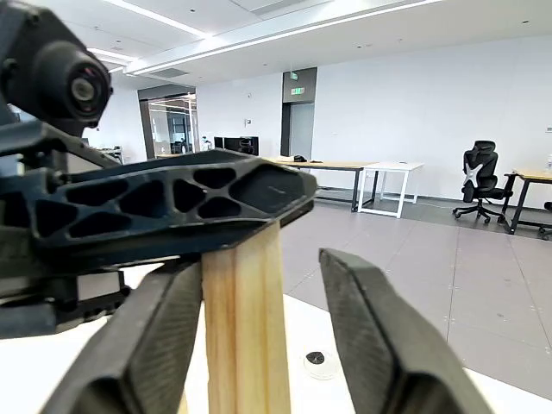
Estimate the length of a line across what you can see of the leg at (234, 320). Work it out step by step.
Actual size: about 2.9 cm
Opposite edges: (205, 322), (283, 318)
Size in the image = sqrt((283 - 205)^2 + (322 - 318)^2) = 78 px
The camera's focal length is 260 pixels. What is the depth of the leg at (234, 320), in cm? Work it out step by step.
Distance = focal length * actual size / size in the image = 260 * 2.9 / 78 = 9.7 cm
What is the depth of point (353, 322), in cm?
7.5
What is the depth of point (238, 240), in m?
0.082
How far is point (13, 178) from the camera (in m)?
0.088
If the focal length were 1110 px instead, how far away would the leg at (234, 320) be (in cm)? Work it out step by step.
Distance = focal length * actual size / size in the image = 1110 * 2.9 / 78 = 41.3 cm
